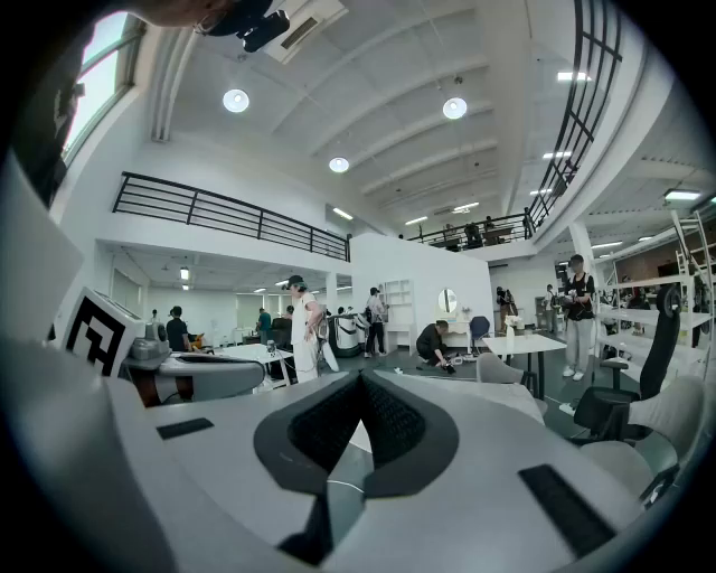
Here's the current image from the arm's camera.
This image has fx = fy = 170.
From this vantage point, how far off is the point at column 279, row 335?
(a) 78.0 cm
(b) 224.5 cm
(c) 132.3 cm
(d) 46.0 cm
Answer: b
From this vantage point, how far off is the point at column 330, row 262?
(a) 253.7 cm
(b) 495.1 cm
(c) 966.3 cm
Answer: b
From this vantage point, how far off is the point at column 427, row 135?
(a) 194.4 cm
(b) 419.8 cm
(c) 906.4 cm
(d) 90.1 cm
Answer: b
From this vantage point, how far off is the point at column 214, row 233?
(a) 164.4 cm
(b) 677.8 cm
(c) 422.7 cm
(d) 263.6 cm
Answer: d
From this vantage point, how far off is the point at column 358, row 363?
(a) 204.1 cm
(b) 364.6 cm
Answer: b
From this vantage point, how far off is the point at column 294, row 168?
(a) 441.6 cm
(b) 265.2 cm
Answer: a
